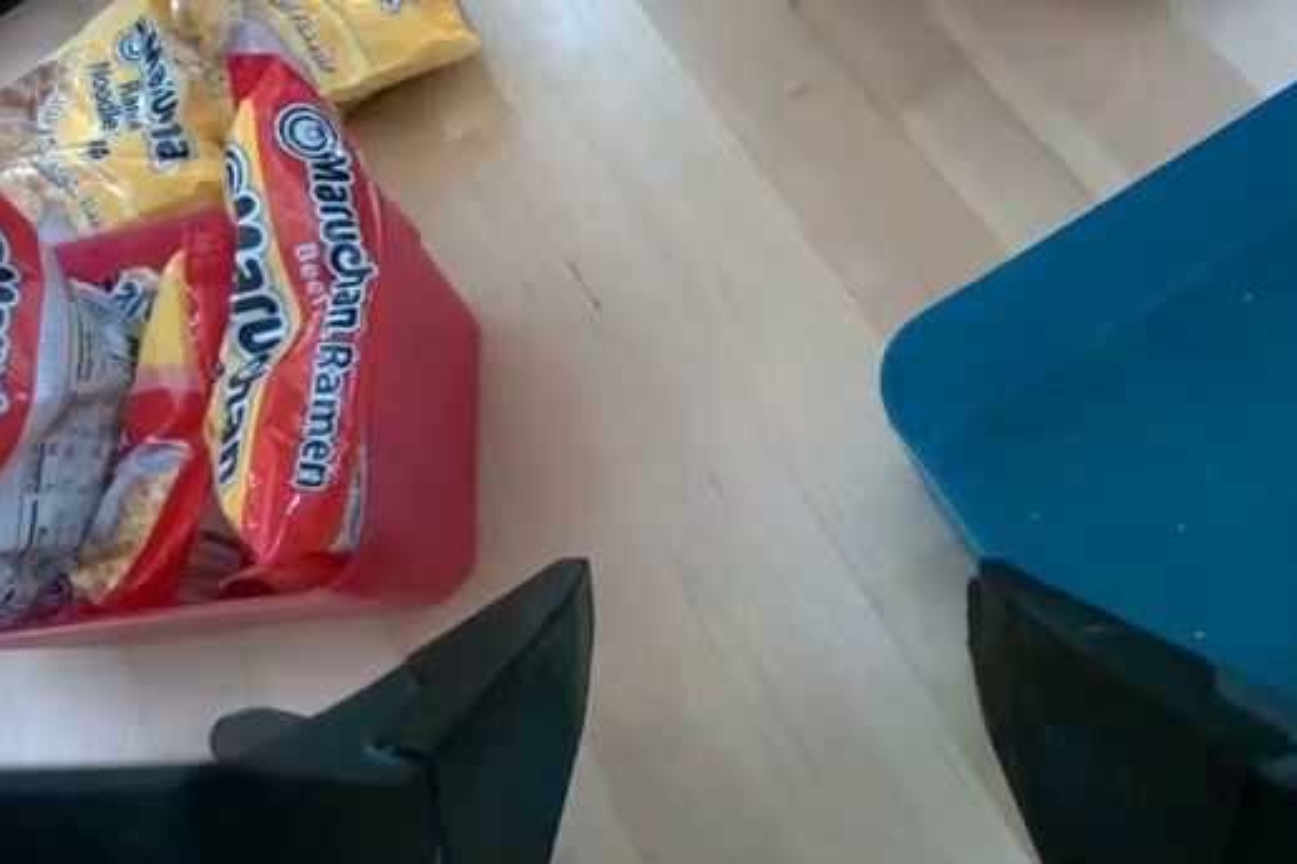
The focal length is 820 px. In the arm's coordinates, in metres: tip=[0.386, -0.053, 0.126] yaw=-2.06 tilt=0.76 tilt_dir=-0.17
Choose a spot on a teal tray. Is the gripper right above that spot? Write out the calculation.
Teal tray: at (1250, 454)
Spot straight below the gripper: (894, 680)
Gap right in the image ≈ 0.101 m
Gap up in the image ≈ 0.057 m
Image right, in the arm's axes = (cos(yaw), sin(yaw)) = (cos(-2.06), sin(-2.06)) = (-0.470, -0.883)
Image up, in the arm's axes = (-sin(yaw), cos(yaw)) = (0.883, -0.470)
Move = gap right × image right + gap up × image up = 0.101 × (-0.470, -0.883) + 0.057 × (0.883, -0.470) = (0.003, -0.116) m
New position = tip + move = (0.386, -0.053) + (0.003, -0.116) = (0.389, -0.169) m
Length of the move = √(0.003² + (-0.116)²) = 0.116 m
Lined up (within 0.02 m)? 0.116 ≥ 0.02, so no
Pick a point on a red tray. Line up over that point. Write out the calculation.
Red tray: at (409, 442)
Spot straight below the gripper: (894, 680)
Gap right in the image ≈ -0.119 m
Gap up in the image ≈ 0.060 m
Image right, in the arm's axes = (cos(yaw), sin(yaw)) = (cos(-2.06), sin(-2.06)) = (-0.470, -0.883)
Image up, in the arm's axes = (-sin(yaw), cos(yaw)) = (0.883, -0.470)
Move = gap right × image right + gap up × image up = -0.119 × (-0.470, -0.883) + 0.060 × (0.883, -0.470) = (0.109, 0.077) m
New position = tip + move = (0.386, -0.053) + (0.109, 0.077) = (0.495, 0.024) m
Length of the move = √(0.109² + 0.077²) = 0.133 m
Lined up before moving (within 0.02 m)? 0.133 ≥ 0.02, so no
